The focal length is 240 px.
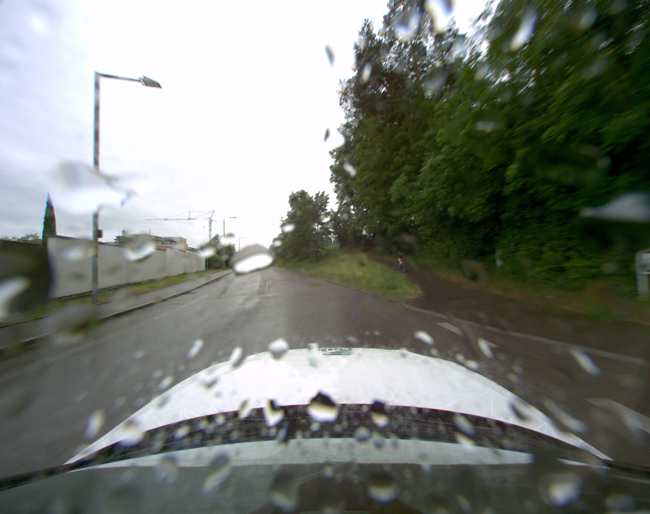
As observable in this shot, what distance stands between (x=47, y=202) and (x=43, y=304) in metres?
27.0

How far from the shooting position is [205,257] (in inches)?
1367

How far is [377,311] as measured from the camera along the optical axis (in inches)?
255

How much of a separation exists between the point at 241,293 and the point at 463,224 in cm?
1050

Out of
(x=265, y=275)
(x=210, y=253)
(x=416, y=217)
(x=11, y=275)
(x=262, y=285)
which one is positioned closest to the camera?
(x=11, y=275)

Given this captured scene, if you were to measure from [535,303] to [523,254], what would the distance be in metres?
2.63

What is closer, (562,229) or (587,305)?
(587,305)

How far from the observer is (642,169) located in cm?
490

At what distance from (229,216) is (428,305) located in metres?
37.0

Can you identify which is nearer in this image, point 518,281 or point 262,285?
point 518,281

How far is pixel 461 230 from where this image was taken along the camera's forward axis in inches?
443

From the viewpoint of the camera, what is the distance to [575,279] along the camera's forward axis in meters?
6.31

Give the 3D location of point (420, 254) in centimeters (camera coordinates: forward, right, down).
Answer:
(1572, 587, -9)

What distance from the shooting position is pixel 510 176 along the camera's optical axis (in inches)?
257

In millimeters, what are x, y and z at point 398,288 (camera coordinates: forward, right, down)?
(8711, 2464, 1163)

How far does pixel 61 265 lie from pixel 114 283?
4095 millimetres

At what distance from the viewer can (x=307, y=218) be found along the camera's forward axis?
1328 inches

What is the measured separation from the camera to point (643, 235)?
5635 millimetres

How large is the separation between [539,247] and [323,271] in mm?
13782

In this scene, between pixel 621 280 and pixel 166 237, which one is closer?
pixel 621 280

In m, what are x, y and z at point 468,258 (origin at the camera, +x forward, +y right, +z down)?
(11.06, 6.33, 0.12)

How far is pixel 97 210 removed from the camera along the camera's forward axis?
8.68 m

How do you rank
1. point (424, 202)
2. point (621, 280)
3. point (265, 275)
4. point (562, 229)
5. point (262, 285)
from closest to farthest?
point (621, 280) → point (562, 229) → point (424, 202) → point (262, 285) → point (265, 275)
